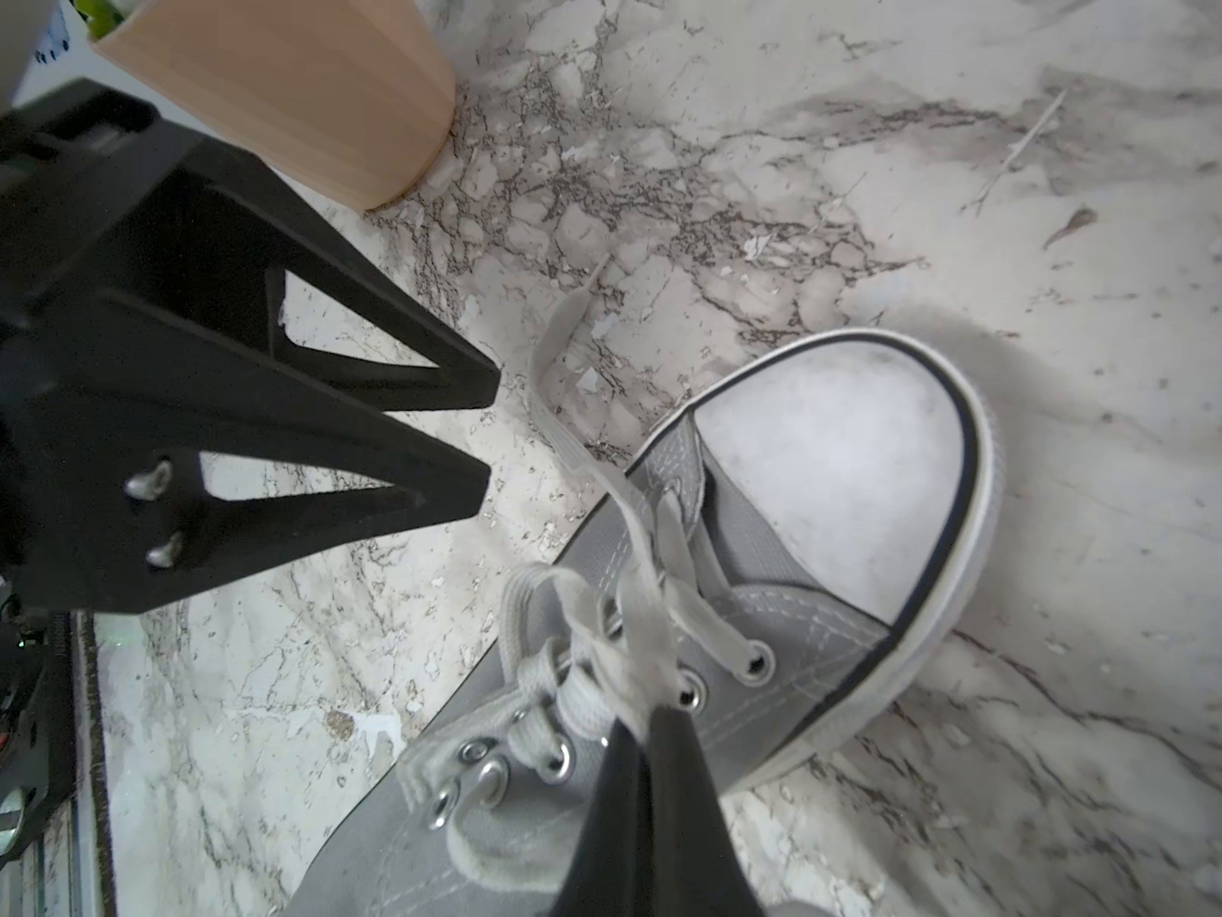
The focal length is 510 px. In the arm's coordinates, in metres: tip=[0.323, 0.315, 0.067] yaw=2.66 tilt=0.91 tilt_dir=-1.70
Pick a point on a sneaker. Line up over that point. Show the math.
Sneaker: pixel (758, 587)
Going straight down, the gripper lands at: (731, 720)
Offset right in the image ≈ 0.021 m
Offset up in the image ≈ 0.029 m
Image right, in the arm's axes = (cos(yaw), sin(yaw)) = (cos(2.66), sin(2.66)) = (-0.886, 0.463)
Image up, in the arm's axes = (-sin(yaw), cos(yaw)) = (-0.463, -0.886)
Move = offset right × image right + offset up × image up = 0.021 × (-0.886, 0.463) + 0.029 × (-0.463, -0.886) = (-0.032, -0.016) m
Target = tip + move = (0.323, 0.315) + (-0.032, -0.016) = (0.291, 0.299) m
Distance to move = √((-0.032)² + (-0.016)²) = 0.036 m
Lined up before the move (within 0.02 m)? 0.036 ≥ 0.02, so no
